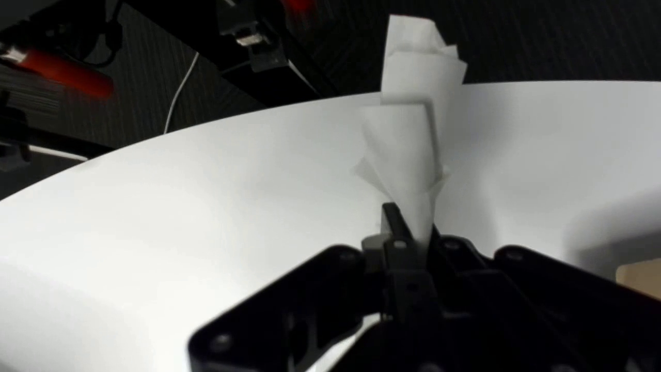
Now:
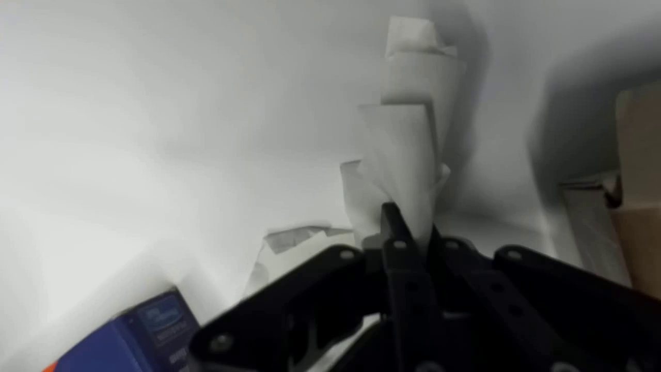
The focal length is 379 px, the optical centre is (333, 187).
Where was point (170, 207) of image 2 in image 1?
hidden
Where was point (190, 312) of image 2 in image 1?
out of view
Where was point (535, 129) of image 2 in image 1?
hidden
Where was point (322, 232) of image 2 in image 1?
hidden
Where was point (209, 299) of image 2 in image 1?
out of view
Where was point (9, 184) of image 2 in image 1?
[129, 293]
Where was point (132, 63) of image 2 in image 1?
[236, 204]
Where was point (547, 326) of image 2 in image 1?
on the gripper
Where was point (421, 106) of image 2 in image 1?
moved
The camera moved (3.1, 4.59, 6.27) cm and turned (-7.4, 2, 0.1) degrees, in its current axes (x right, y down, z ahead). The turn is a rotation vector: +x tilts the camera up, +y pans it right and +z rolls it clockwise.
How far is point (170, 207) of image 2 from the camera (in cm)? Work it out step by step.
Same point in image 1: hidden, so can't triangulate
Depth by eye ≈ 20.8 cm
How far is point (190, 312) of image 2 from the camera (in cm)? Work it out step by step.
Same point in image 1: out of view, so can't triangulate
Depth by eye ≈ 20.5 cm
